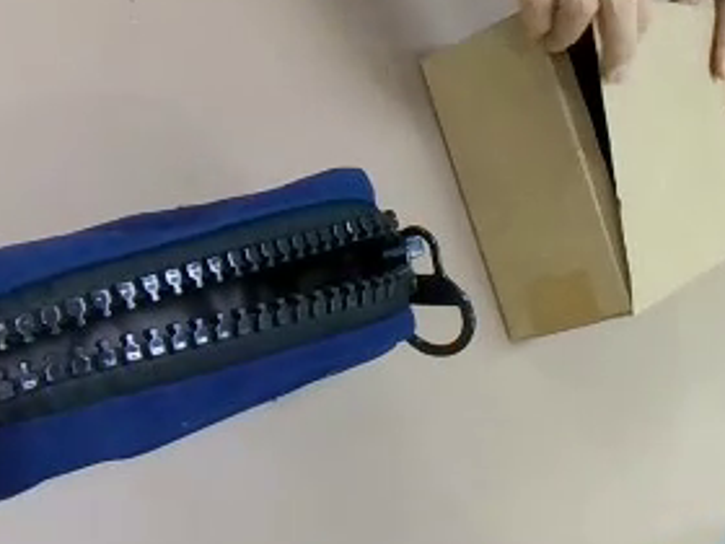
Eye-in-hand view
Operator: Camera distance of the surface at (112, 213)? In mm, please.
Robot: About 390 millimeters
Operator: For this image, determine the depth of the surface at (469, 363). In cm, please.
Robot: About 52.8 centimeters
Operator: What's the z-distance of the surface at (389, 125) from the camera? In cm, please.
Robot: About 53.0 centimeters
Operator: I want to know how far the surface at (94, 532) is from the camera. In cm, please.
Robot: About 34.9 centimeters
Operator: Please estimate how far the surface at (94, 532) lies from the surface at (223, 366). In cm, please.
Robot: About 10.7 centimeters
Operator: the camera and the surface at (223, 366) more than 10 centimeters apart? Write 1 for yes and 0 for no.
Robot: 1
